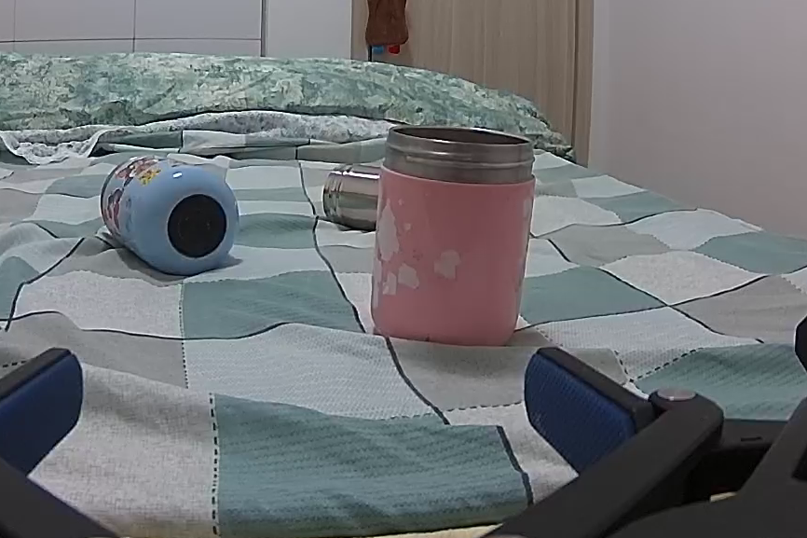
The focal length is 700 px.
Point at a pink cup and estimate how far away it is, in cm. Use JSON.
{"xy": [456, 188], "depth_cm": 32.5}
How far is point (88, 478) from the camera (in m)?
0.213
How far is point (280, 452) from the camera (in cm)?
23.6
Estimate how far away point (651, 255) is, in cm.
49.9
